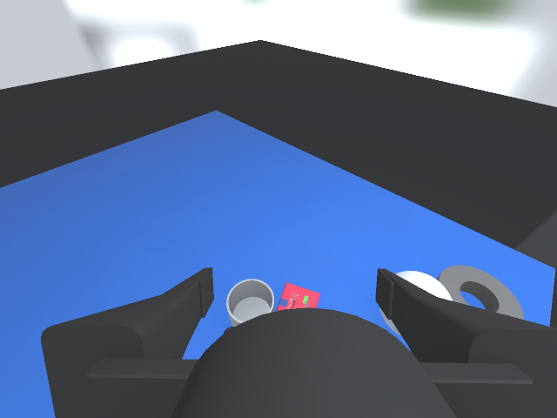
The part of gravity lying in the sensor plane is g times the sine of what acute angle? 46 degrees
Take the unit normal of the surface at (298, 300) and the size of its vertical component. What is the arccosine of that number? 0 degrees
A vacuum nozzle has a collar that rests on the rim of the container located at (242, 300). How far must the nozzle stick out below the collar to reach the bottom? 2.9 centimetres
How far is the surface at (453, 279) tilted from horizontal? 0 degrees
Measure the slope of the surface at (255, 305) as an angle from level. 0 degrees
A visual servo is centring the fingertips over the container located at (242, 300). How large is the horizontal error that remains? 4.4 centimetres
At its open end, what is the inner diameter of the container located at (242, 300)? 3.6 centimetres
